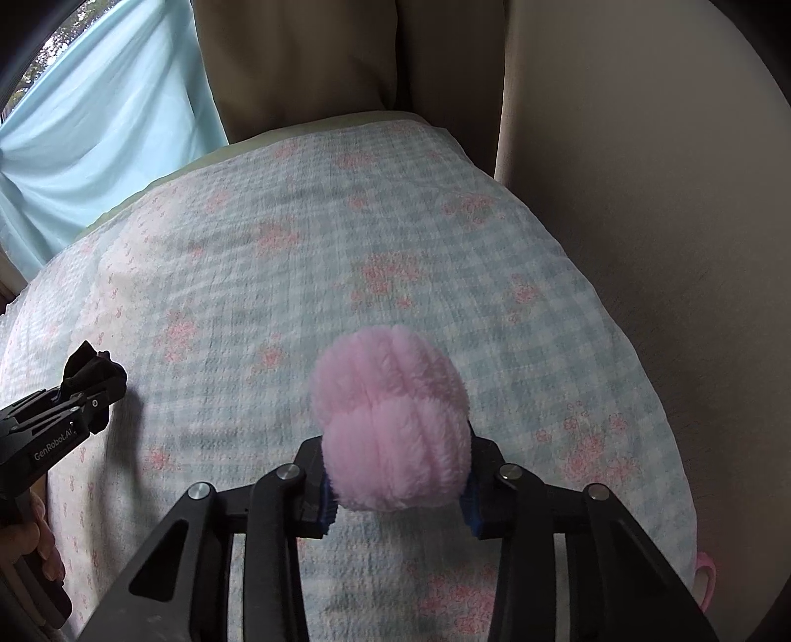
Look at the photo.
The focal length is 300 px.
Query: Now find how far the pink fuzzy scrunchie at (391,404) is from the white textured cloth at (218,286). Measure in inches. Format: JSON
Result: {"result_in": 8.9}
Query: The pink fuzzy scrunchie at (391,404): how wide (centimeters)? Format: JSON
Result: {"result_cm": 4.4}
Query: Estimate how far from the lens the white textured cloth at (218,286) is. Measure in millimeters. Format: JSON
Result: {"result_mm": 231}
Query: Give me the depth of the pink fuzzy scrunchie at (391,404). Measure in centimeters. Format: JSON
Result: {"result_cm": 8.0}
